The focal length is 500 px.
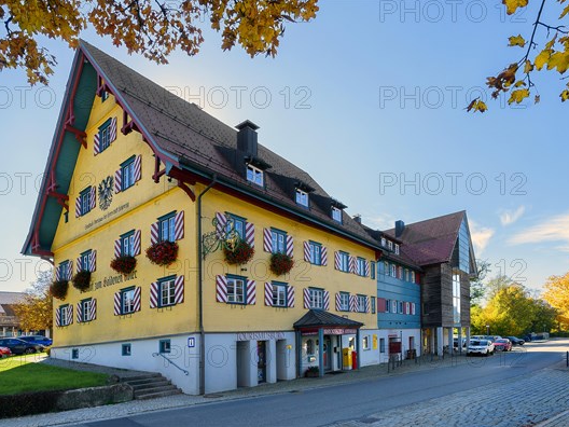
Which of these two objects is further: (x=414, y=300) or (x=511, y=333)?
(x=511, y=333)

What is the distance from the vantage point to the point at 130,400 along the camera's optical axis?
16.2 meters

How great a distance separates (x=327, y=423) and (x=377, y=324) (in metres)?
23.0

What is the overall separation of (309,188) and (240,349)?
961 centimetres

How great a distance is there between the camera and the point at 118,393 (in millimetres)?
15900

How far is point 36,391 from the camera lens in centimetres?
1397

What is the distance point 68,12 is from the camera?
6.14 meters

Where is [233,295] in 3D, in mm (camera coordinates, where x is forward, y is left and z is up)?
(20185, 2058, -3310)

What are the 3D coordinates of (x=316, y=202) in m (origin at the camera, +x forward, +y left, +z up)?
(28.52, -1.79, 0.64)

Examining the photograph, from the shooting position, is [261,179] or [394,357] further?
[394,357]

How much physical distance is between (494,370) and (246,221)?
15561mm

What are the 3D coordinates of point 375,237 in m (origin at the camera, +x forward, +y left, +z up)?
(38.13, -6.84, -1.82)

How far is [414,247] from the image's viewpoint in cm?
4786

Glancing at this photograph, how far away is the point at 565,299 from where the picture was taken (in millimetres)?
27104

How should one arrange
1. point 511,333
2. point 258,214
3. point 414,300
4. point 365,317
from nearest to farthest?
point 258,214, point 365,317, point 414,300, point 511,333

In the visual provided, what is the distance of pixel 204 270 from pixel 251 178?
5471mm

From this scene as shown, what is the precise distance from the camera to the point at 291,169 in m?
31.7

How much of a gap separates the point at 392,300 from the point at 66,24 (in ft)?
113

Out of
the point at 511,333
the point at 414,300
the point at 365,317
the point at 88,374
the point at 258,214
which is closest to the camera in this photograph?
the point at 88,374

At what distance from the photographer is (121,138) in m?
22.9

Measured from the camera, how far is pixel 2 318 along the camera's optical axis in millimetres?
62933

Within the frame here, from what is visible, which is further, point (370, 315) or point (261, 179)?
point (370, 315)

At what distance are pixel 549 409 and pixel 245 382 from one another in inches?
435
